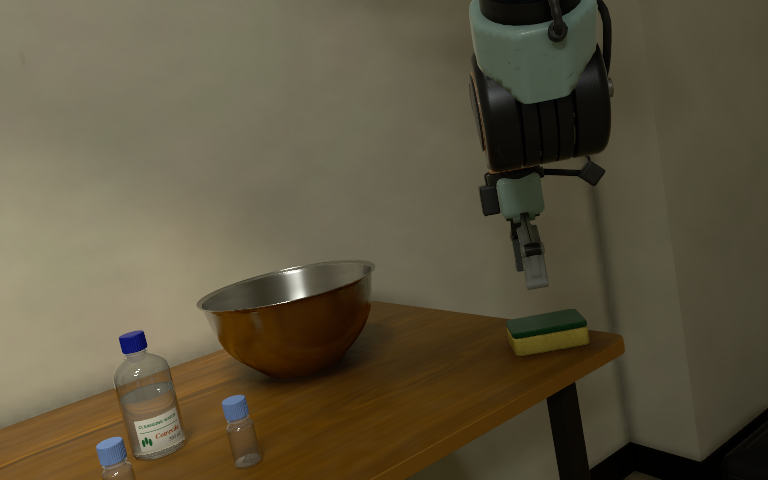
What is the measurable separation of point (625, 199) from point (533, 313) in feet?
1.235

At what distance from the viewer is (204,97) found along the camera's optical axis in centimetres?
116.0

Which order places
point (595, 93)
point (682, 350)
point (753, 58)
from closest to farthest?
point (595, 93)
point (682, 350)
point (753, 58)

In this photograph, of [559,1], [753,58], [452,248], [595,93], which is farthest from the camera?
[753,58]

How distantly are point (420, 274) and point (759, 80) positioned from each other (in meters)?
1.177

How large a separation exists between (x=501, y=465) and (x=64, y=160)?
45.17 inches

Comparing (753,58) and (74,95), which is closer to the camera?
(74,95)

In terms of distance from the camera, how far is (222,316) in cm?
88.4

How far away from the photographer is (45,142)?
101.7cm

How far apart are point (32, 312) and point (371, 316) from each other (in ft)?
1.763

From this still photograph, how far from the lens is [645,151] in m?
1.622

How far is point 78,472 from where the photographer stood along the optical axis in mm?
763

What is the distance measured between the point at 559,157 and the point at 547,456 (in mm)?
1340

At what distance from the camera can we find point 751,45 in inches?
72.58

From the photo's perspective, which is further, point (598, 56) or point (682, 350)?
point (682, 350)

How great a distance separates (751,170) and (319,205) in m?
1.267

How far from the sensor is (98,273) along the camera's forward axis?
1062 millimetres

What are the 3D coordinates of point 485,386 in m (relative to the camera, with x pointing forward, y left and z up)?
(0.779, -0.117, -0.169)

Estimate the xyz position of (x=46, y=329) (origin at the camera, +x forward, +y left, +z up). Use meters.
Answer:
(1.020, 0.511, -0.135)

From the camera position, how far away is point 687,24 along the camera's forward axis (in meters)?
1.660

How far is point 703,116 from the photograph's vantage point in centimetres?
170.5

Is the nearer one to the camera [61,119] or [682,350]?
[61,119]

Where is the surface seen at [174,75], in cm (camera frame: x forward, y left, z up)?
(113.0, 35.1, 27.6)
